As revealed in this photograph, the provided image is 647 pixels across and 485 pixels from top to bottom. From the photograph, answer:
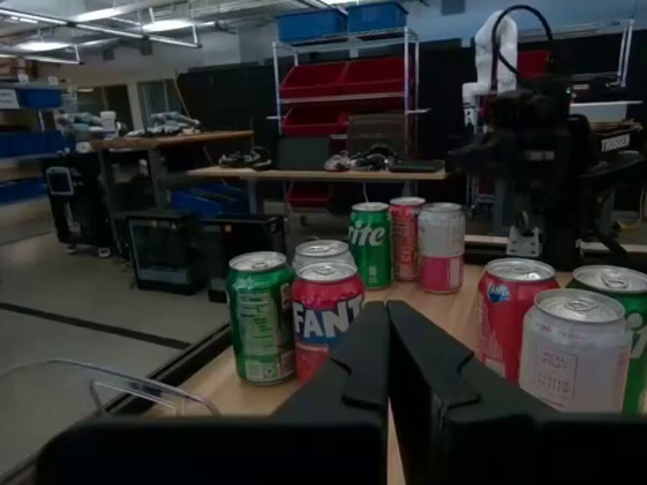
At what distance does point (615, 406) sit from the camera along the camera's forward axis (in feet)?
0.88

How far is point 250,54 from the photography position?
5.03 metres

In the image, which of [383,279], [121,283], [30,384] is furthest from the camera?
[121,283]

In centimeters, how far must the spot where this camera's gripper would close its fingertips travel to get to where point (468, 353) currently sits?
3.7

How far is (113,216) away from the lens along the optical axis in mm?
3587

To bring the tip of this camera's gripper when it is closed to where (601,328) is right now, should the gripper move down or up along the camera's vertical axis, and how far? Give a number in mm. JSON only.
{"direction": "down", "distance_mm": 32}

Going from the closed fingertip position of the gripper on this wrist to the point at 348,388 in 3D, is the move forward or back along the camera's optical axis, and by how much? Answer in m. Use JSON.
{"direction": "back", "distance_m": 0.046}

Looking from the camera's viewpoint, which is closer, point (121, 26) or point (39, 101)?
point (39, 101)

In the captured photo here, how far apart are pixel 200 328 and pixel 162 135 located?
1.91m

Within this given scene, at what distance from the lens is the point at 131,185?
380.6 centimetres

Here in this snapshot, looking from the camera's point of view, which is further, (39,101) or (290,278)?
(39,101)

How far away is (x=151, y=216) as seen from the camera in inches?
123.13

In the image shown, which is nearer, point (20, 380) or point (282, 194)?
point (20, 380)

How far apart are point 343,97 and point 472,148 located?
3174 mm

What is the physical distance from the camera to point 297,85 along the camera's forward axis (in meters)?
3.69

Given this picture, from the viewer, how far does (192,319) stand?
2.69 metres

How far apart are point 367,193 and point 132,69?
3.78m

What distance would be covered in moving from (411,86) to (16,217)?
4.43 m

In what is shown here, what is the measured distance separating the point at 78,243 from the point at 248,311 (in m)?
4.27

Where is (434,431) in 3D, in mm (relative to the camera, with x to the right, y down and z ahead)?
(17, 29, 65)

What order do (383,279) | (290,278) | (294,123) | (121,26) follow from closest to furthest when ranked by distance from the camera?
(290,278)
(383,279)
(294,123)
(121,26)

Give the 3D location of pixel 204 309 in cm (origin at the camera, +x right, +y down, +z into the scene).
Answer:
(-76.7, 43.1, 284.7)

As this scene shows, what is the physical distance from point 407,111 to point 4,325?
3114 millimetres

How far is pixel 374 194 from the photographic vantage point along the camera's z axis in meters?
3.10

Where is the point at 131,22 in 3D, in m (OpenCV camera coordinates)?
(-2.186, -2.515, 5.054)

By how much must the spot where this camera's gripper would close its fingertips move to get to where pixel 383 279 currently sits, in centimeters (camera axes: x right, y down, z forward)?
(7.5, 3.5, 53.4)

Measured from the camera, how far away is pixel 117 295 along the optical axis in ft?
10.27
